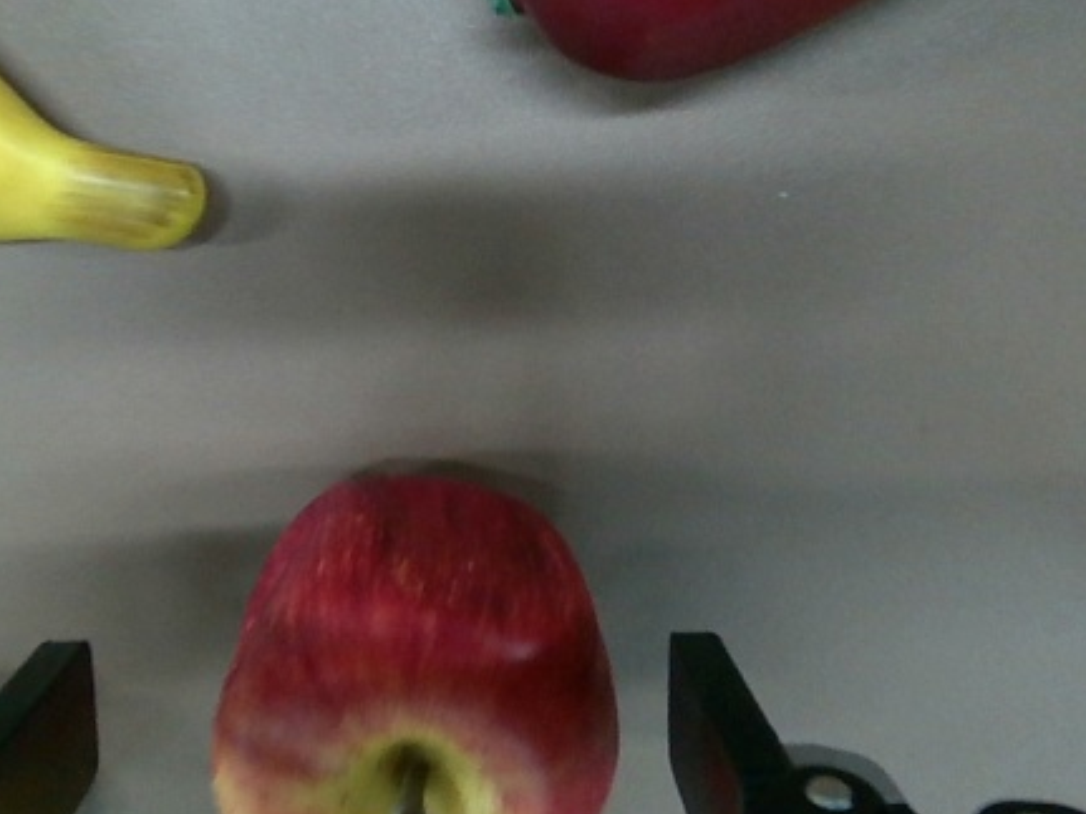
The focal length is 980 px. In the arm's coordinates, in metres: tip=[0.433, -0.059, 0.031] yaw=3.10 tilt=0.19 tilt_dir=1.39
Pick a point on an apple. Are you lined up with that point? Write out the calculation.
Apple: pixel (419, 709)
Where the gripper would land: (387, 659)
Offset right in the image ~ 0.006 m
Offset up in the image ~ 0.003 m
Image right, in the arm's axes = (cos(yaw), sin(yaw)) = (cos(3.10), sin(3.10)) = (-0.999, 0.042)
Image up, in the arm's axes = (-sin(yaw), cos(yaw)) = (-0.042, -0.999)
Move = offset right * image right + offset up * image up = 0.006 * (-0.999, 0.042) + 0.003 * (-0.042, -0.999) = (-0.006, -0.003) m
New position = tip + move = (0.433, -0.059) + (-0.006, -0.003) = (0.427, -0.062) m
Length of the move = sqrt((-0.006)**2 + (-0.003)**2) = 0.007 m
Lined up (within 0.02 m)? 0.007 < 0.02, so yes
